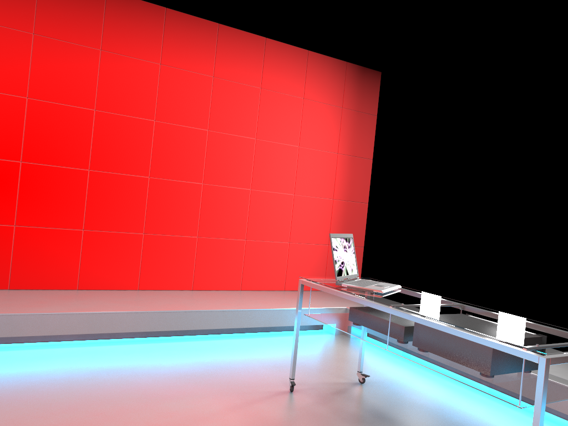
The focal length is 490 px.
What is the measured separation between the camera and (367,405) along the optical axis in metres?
2.86

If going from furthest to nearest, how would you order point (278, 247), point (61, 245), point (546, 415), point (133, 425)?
point (278, 247), point (61, 245), point (546, 415), point (133, 425)

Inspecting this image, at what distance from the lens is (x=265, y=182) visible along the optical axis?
16.1ft

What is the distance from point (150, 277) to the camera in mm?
4379

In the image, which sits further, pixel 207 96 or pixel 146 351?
pixel 207 96

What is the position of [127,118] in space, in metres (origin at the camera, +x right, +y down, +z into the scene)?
(-1.34, -0.81, 4.21)

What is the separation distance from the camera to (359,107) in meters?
5.45

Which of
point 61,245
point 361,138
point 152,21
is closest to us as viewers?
point 61,245

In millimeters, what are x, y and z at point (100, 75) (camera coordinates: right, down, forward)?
(-1524, -1138, 4078)

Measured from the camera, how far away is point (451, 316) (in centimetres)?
214

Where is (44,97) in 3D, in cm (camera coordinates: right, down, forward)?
(-189, -91, 388)

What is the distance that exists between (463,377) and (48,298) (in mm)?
3013

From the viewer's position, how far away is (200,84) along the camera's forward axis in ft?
14.8

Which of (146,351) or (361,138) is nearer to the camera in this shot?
(146,351)

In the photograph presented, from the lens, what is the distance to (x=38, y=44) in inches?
151

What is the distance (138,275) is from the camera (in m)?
4.33

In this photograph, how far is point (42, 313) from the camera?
3.23 m

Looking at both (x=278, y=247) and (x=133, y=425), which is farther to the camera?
(x=278, y=247)

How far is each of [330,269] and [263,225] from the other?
98cm

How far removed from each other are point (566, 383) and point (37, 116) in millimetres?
3886

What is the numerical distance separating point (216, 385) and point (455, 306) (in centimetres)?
146

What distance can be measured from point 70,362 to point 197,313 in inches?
38.7

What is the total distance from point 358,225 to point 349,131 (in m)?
1.05
